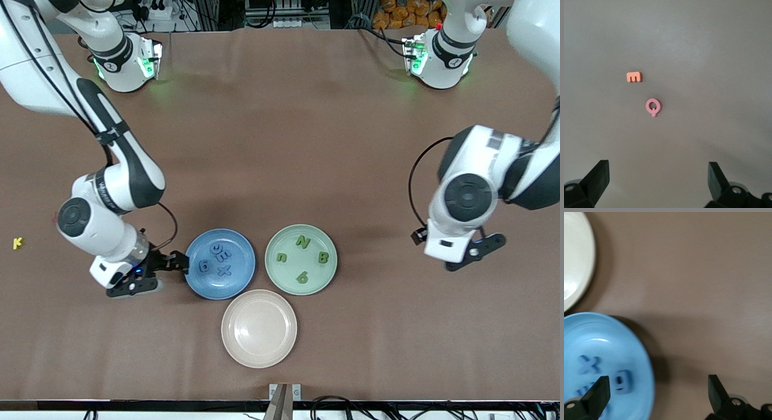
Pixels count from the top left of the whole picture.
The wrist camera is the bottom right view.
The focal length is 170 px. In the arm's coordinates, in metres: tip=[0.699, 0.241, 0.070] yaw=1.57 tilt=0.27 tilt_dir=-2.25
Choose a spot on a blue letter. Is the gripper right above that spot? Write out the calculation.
Blue letter: at (622, 380)
Going straight down, the gripper lands at: (673, 361)
Gap right in the image ≈ -0.075 m
Gap up in the image ≈ -0.028 m
Image right, in the arm's axes = (cos(yaw), sin(yaw)) = (cos(1.57), sin(1.57)) = (0.001, 1.000)
Image up, in the arm's axes = (-sin(yaw), cos(yaw)) = (-1.000, 0.001)
Move = gap right * image right + gap up * image up = -0.075 * (0.001, 1.000) + (-0.028) * (-1.000, 0.001) = (0.028, -0.075) m
Target = tip + move = (0.699, 0.241) + (0.028, -0.075) = (0.727, 0.166) m
Distance to move = sqrt(0.028^2 + (-0.075)^2) = 0.080 m
Lined up (within 0.02 m)? 0.080 >= 0.02, so no
